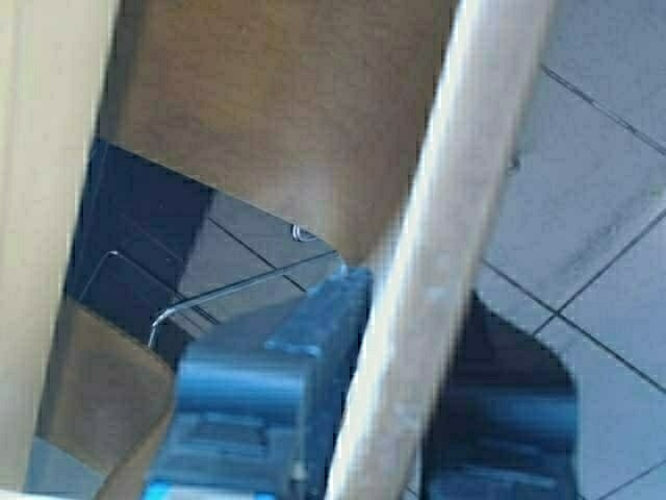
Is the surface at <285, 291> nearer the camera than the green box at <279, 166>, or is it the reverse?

I can't spot any green box.

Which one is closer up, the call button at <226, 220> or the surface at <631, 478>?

No call button in view, so I can't say.

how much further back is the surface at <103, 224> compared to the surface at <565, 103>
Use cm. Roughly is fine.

42 centimetres

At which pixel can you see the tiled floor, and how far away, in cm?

<593, 207>, 81 centimetres

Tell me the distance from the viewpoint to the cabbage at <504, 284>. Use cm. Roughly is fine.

This photo doesn't show any cabbage.

